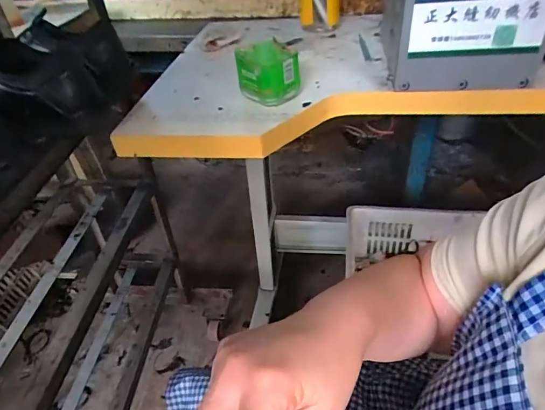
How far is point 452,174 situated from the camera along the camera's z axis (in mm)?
1692

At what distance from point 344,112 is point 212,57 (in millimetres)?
357

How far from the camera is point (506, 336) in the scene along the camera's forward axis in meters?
0.238

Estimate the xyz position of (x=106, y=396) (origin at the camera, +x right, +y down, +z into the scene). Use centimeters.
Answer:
(-44.3, 51.1, 104.0)

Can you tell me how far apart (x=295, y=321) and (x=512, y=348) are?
129 millimetres

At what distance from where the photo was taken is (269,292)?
4.039 ft

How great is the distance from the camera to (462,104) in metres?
0.585

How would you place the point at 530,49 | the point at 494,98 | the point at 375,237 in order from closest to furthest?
the point at 530,49, the point at 494,98, the point at 375,237

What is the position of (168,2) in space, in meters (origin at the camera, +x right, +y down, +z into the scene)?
(-0.326, -0.632, 1.216)

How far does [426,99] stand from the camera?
23.08 inches

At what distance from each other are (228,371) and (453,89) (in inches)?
20.85

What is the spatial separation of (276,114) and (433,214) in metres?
0.650

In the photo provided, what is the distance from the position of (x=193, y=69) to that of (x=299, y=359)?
683mm

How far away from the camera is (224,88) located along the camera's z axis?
676mm

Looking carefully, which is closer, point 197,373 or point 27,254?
point 197,373

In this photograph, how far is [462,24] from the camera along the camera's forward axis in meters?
0.504

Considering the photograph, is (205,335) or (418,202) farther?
(418,202)

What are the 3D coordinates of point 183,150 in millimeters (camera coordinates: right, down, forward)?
(-127, -79, 559)

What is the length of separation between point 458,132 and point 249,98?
1273 mm

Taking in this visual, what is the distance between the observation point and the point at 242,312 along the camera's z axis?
1.217 meters

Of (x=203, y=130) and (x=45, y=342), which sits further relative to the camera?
(x=45, y=342)

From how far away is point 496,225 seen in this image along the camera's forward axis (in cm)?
29.6

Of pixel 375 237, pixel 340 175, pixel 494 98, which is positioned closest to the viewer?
pixel 494 98
